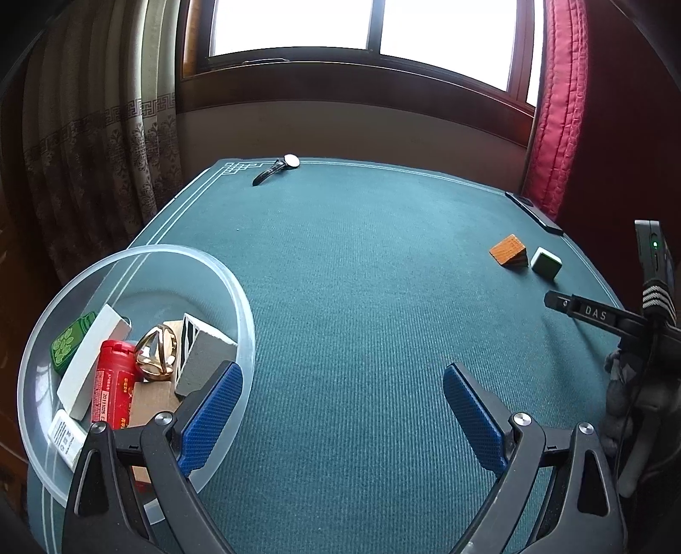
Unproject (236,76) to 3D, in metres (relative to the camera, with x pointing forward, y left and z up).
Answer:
(0.492, 0.279, 0.569)

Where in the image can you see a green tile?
(70, 343)

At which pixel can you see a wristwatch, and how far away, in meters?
(277, 168), 0.400 meters

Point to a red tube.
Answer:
[112, 384]

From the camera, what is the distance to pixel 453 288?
0.780ft

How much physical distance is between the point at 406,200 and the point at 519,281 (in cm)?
20.4

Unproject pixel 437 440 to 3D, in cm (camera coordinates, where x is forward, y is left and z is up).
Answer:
(13.5, -6.1, -9.5)

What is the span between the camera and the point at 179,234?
0.269 metres

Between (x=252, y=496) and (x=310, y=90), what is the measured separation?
2.506 feet

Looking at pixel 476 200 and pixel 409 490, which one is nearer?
pixel 409 490

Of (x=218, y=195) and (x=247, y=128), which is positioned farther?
(x=247, y=128)

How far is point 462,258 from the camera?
0.277m

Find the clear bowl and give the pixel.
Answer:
[141,256]

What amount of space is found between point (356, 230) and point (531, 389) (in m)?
0.243

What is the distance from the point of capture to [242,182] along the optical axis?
39.0cm

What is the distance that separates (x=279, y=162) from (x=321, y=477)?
1.461ft

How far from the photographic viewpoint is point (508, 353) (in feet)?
0.609

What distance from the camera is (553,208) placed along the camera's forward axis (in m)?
0.473

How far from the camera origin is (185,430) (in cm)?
6.2

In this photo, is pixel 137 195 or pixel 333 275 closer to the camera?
pixel 333 275

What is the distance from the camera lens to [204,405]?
0.248ft
